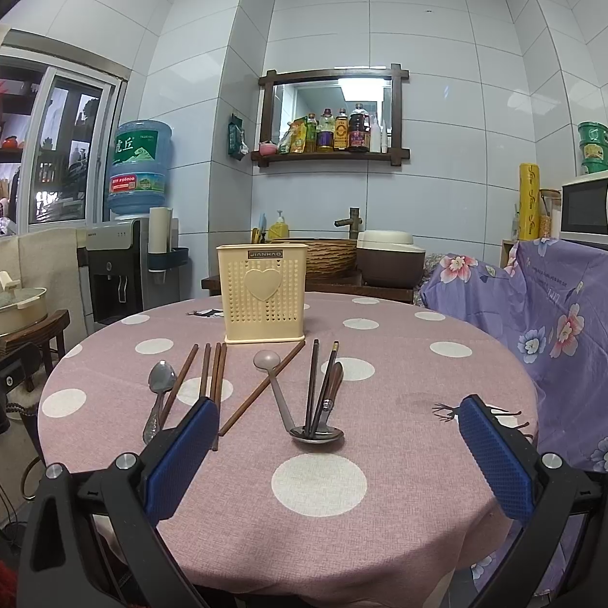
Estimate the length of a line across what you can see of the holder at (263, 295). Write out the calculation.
Real size: about 12.9 cm
Edge pixels: (222, 294), (304, 292)
Size in pixels = sqrt((304 - 222)^2 + (294 - 292)^2) = 82 px
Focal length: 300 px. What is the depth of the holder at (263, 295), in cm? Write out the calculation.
Distance from the camera = focal length * real size / size in pixels = 300 * 12.9 / 82 = 47.2 cm
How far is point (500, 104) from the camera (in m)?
1.094
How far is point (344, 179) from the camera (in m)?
1.337
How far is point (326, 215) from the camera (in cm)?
139.6
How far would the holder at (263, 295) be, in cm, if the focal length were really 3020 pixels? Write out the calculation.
Distance from the camera = focal length * real size / size in pixels = 3020 * 12.9 / 82 = 475.1 cm
